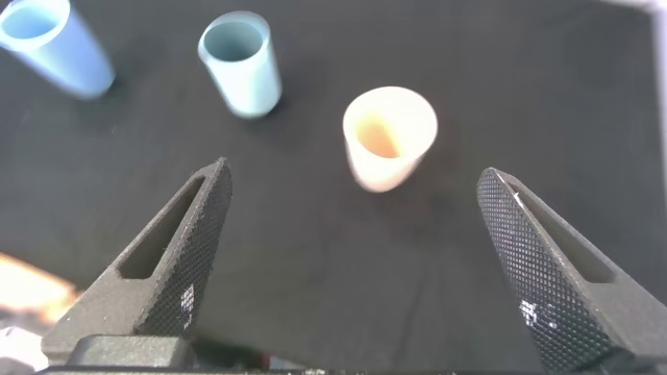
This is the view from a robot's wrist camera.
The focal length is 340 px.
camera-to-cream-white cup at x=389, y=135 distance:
14.7 in
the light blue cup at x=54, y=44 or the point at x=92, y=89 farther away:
the point at x=92, y=89
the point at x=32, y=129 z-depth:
17.8 in
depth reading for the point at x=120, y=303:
2.9 in
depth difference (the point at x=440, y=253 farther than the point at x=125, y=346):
11.9 in
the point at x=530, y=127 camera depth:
16.4 in
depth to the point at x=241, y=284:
14.4 in
